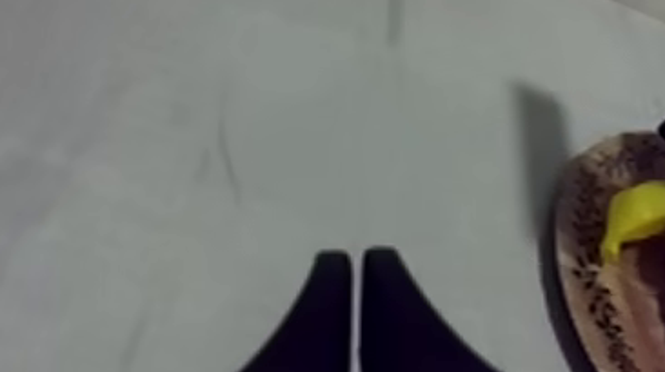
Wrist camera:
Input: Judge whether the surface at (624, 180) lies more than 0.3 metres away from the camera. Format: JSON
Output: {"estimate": true}
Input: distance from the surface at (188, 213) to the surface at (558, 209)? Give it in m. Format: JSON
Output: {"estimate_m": 0.210}
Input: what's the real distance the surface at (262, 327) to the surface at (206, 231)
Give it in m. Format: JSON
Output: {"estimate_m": 0.059}
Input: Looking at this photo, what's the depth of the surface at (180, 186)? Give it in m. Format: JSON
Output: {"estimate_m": 0.363}
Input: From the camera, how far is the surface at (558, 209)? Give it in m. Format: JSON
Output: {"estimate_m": 0.398}
